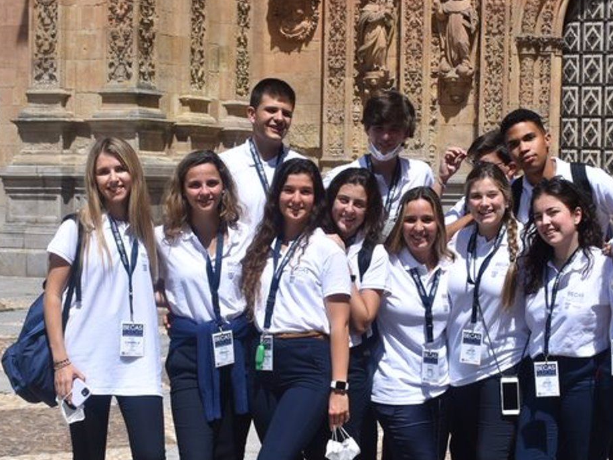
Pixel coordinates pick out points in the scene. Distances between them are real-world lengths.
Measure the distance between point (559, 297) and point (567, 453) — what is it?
1.99 ft

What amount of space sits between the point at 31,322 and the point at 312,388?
3.48 ft

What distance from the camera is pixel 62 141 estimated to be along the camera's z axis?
17.3 metres

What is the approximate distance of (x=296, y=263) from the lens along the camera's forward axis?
5.01 meters

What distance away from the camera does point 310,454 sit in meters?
5.16

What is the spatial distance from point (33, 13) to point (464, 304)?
13532mm

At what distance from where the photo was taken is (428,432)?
5.09m

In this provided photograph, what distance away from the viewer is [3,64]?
2019 cm

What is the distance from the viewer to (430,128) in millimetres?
19879

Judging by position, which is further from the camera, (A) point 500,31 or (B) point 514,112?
(A) point 500,31

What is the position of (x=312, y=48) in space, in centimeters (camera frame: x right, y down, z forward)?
(9, -272, 2066)

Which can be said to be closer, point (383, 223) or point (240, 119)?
point (383, 223)

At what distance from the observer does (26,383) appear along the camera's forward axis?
4937mm

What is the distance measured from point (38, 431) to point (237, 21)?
1301 centimetres

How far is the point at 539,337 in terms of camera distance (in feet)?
16.6

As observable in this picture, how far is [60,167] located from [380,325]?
40.7 feet

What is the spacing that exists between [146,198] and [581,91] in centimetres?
1522

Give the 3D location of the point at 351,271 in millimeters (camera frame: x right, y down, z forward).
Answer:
(171, 157, 5146)

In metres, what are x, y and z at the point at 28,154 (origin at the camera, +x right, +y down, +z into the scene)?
(-3.48, -0.94, 17.41)

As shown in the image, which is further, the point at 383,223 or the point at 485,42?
the point at 485,42

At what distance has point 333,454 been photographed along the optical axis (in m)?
4.74
